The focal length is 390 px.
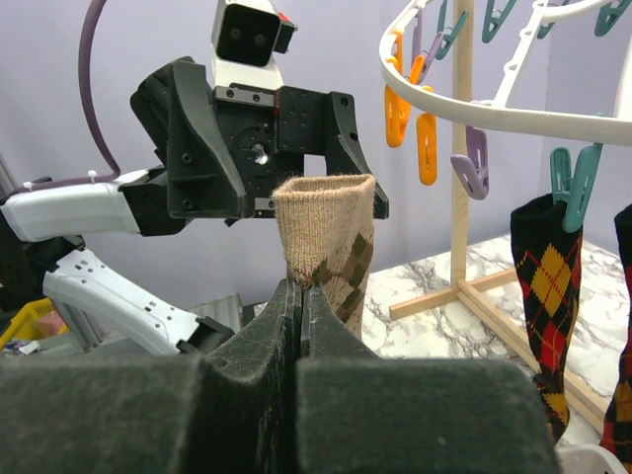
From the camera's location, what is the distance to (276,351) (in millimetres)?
81

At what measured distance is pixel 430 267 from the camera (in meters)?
0.824

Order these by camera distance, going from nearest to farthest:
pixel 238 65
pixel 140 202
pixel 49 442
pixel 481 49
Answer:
pixel 49 442 < pixel 238 65 < pixel 140 202 < pixel 481 49

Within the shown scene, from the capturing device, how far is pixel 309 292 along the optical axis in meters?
0.127

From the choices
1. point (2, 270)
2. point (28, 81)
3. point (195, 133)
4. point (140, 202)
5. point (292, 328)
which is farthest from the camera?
point (28, 81)

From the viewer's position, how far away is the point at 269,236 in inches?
31.60

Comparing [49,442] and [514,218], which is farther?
[514,218]

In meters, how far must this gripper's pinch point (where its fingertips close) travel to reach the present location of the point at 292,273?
0.016

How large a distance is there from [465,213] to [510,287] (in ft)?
0.645

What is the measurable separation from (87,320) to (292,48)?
635mm

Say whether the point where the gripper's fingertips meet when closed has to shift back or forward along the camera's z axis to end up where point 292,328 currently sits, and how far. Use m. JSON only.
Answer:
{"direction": "back", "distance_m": 0.050}

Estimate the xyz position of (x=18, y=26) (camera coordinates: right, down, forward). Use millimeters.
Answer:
(-432, -307, 550)

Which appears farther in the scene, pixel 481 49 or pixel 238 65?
pixel 481 49

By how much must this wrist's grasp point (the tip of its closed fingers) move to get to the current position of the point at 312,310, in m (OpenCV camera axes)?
(0.004, 0.000, -0.042)

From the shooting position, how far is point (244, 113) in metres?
0.288

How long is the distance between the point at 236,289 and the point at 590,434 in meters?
0.644

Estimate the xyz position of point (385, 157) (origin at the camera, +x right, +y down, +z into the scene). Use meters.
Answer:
(0.135, -0.167, 0.786)

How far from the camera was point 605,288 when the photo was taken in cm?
67.4

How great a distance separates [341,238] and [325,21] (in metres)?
0.627

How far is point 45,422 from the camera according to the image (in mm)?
30

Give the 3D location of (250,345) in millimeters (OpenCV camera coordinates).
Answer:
(-15, 23, 84)

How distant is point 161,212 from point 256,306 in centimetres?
45.6

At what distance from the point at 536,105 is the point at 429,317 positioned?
0.528 metres

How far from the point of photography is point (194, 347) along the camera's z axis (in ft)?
1.630

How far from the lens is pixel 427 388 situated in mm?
31

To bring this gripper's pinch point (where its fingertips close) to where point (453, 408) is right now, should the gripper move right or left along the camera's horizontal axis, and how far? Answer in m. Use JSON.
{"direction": "right", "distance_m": 0.016}

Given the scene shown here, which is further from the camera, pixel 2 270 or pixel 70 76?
pixel 70 76
